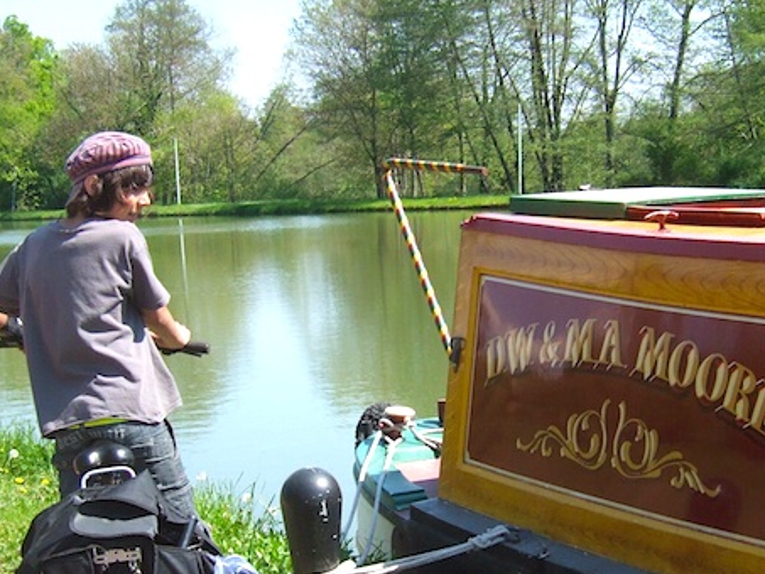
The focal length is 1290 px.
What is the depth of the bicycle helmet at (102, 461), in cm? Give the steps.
Edge pixels: (74, 465), (138, 465)
Real span ≈ 17.9 cm
Span in the image = 138 − 74 = 64 px
Distance from the camera = focal length × real span ÷ span in the image = 1290 × 17.9 ÷ 64 = 360.8 cm
